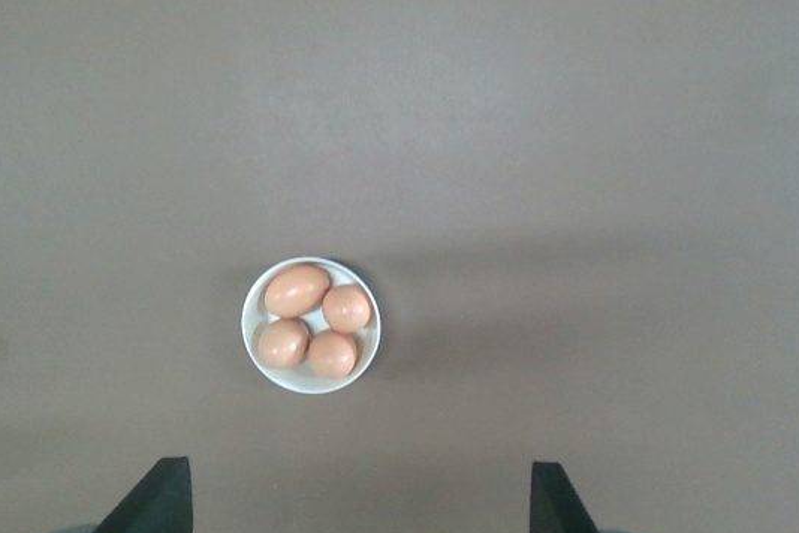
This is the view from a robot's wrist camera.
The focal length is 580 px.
Query: 77 centimetres forward along the gripper axis — would that still leave it short of the bowl at (299, 378)? True or false?
Result: false
Query: I want to know the distance between the gripper fingertips and the egg at (297, 291). I need it in centimetres.
Result: 34.4
